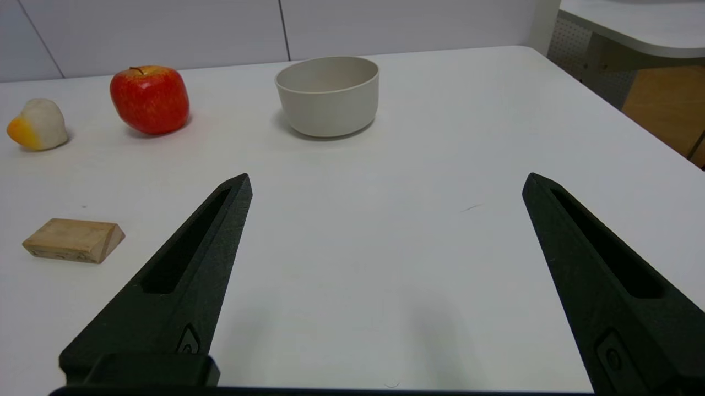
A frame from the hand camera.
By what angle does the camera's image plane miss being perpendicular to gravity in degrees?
52
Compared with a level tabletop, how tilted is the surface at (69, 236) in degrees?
3
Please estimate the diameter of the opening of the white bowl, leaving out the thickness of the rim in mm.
102
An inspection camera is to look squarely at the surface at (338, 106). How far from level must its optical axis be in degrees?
12
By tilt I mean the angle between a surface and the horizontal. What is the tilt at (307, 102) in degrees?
81
